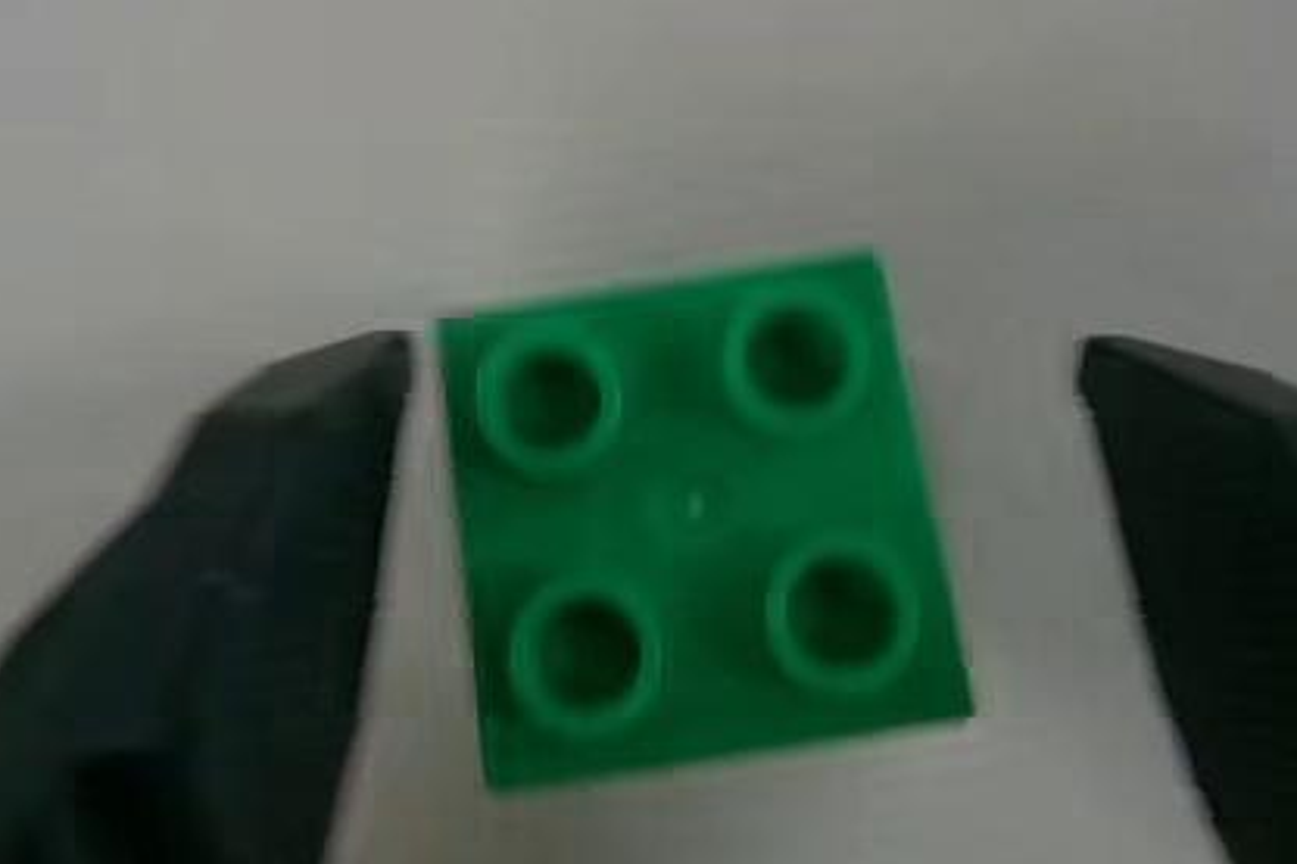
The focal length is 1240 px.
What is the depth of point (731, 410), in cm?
8.9
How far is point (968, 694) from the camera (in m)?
0.083
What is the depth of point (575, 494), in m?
0.089
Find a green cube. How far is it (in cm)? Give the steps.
Location: (696, 531)
Opposite edges: (467, 556), (925, 483)
Size in pixels = sqrt((925 - 467)^2 + (556 - 483)^2) = 464 px
True size ≈ 3.3 cm
Distance = focal length * true size / size in pixels = 1240 * 3.3 / 464 = 8.8 cm
